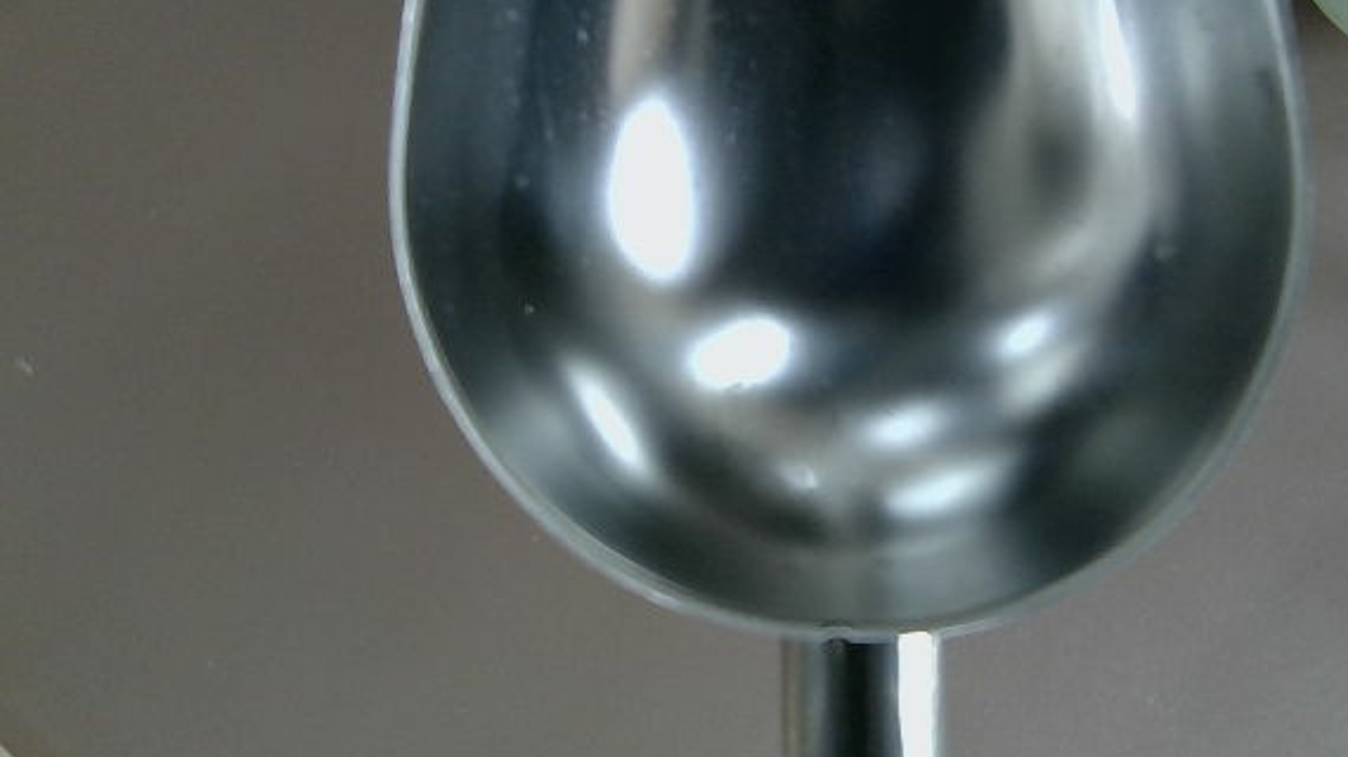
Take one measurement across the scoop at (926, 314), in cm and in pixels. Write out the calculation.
Real size ≈ 9.9 cm
Endpoints: (412, 314), (1280, 314)
Size in the image = 1280 - 412 = 868 px
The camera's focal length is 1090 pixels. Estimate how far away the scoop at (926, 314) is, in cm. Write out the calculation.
Depth = focal length · real size / size in the image = 1090 · 9.9 / 868 = 12.4 cm
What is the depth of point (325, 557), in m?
0.35
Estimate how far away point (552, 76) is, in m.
0.12
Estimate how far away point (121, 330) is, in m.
0.35
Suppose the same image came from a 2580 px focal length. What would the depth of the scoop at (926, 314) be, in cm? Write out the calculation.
Depth = focal length · real size / size in the image = 2580 · 9.9 / 868 = 29.4 cm
